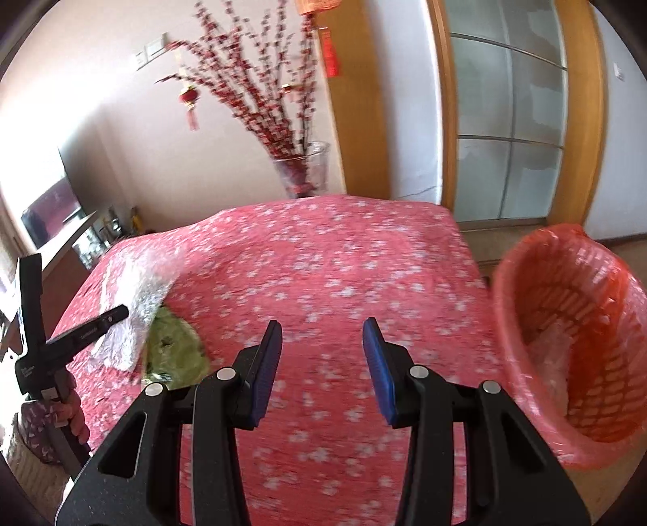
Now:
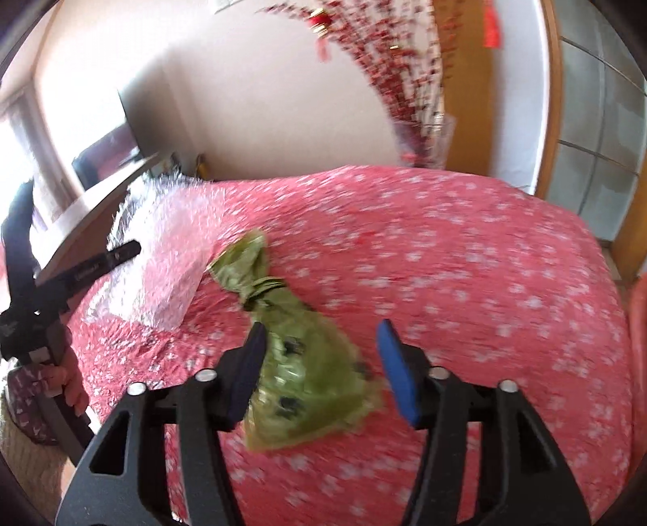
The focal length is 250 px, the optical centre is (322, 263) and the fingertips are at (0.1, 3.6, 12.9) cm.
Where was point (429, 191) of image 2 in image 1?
[279, 219]
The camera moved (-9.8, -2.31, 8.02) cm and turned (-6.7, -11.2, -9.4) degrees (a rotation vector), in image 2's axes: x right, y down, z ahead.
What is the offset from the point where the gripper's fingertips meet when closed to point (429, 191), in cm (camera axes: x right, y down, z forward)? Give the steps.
In image 1: (279, 219)
Lens distortion: too large to triangulate
Estimated depth ≈ 24.4 cm
Right of the camera ≈ 11.5 cm
Down from the camera ≈ -7.8 cm
Offset = (right, down, depth) - fingertips = (11.5, -7.8, 24.4) - (0.1, 3.6, 12.9) = (11.4, -11.4, 11.5) cm
Between the fingers? no
